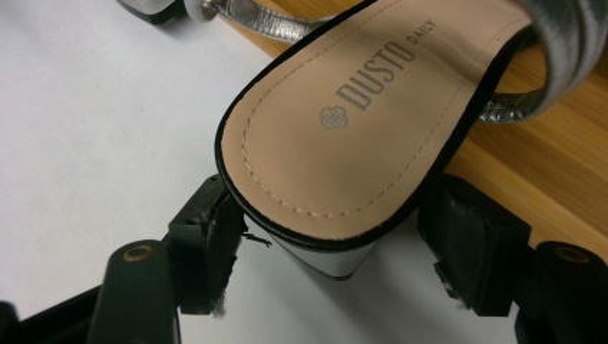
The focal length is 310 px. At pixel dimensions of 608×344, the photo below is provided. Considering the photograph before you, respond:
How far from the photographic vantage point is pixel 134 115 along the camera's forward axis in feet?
0.501

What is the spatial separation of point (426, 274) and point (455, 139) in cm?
6.7

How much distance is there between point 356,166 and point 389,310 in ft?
0.247

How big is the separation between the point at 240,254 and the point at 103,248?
6.2cm

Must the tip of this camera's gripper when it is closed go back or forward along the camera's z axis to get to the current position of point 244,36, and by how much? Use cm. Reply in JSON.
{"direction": "forward", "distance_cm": 4.7}

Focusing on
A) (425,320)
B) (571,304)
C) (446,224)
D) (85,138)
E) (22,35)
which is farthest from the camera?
(22,35)

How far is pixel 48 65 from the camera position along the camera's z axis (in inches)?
6.59

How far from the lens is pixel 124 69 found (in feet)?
0.529

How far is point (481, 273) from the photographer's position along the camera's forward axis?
0.070 meters

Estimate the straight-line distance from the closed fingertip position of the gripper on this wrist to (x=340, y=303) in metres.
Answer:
0.044

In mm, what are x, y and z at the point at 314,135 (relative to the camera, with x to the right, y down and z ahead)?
(3, -9, 74)

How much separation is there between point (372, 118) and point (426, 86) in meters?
0.018

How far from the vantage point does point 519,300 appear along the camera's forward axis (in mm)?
67

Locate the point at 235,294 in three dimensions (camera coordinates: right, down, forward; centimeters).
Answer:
(-2.7, 4.9, 12.5)

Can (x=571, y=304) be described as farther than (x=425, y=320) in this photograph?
No

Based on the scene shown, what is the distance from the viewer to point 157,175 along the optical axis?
143mm

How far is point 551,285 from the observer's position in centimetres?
5.7

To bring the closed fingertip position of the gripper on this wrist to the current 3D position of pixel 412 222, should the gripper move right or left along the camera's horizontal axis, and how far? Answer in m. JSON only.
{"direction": "right", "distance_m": 0.036}

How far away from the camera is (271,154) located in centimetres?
7.2

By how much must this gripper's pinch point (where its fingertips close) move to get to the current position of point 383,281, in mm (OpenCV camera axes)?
(23, 34, 9)

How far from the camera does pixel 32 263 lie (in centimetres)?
13.7

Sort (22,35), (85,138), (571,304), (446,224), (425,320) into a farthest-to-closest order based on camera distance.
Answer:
(22,35)
(85,138)
(425,320)
(446,224)
(571,304)

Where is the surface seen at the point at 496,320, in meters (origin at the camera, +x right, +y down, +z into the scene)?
(0.067, 0.051, 0.106)

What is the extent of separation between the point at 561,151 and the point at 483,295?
0.091 metres

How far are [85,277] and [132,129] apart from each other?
0.227ft

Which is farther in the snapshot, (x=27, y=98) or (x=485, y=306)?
(x=27, y=98)

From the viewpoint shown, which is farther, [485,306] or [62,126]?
[62,126]
